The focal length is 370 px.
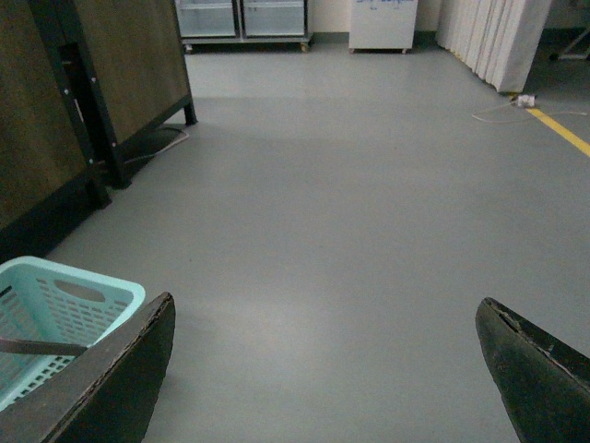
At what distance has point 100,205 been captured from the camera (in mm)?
1139

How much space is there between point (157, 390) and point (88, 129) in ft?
3.947

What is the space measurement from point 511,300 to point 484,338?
2.695 feet

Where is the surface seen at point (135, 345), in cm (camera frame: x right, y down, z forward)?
(-3.4, 2.5, 7.7)

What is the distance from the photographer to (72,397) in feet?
0.207

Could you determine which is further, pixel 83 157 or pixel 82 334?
pixel 83 157

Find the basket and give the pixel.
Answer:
(64, 309)

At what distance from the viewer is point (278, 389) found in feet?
2.119

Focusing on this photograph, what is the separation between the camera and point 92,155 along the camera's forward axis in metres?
1.067

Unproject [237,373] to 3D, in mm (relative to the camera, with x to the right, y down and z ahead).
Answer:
(-107, 271, 675)

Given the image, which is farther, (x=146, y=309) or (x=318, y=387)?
(x=318, y=387)

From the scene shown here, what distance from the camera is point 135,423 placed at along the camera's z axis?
7.9 centimetres

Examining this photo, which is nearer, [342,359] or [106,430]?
[106,430]

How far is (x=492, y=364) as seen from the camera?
92 mm

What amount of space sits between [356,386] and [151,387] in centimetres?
62.4

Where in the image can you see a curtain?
(493, 38)

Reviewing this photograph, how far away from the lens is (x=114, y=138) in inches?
45.11

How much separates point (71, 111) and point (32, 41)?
17.4 cm

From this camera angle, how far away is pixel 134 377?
7.7 centimetres
